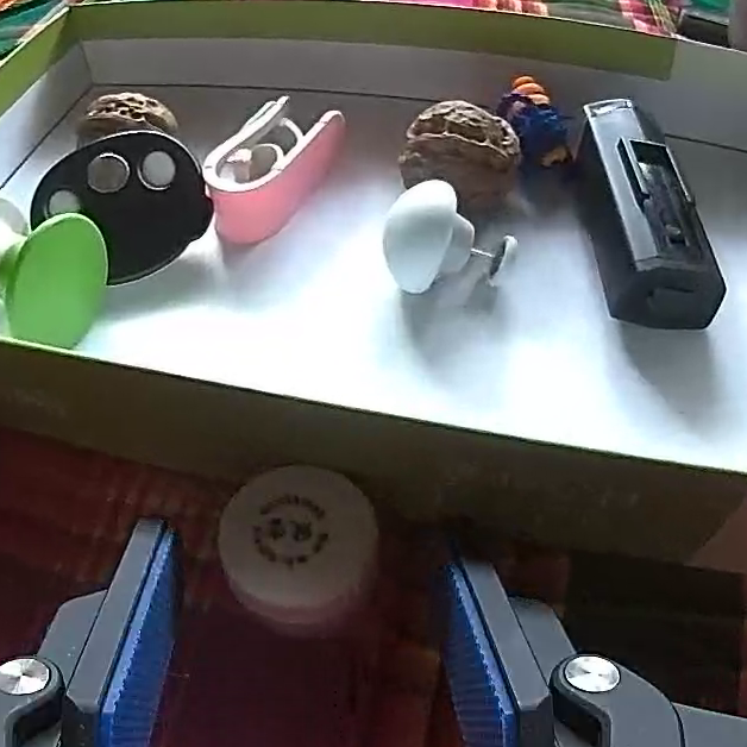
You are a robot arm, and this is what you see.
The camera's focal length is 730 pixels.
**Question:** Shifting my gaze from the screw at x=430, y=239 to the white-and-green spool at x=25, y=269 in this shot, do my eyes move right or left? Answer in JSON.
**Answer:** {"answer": "left"}

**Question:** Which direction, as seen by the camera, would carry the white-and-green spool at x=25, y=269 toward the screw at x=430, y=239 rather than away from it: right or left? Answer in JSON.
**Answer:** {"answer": "right"}

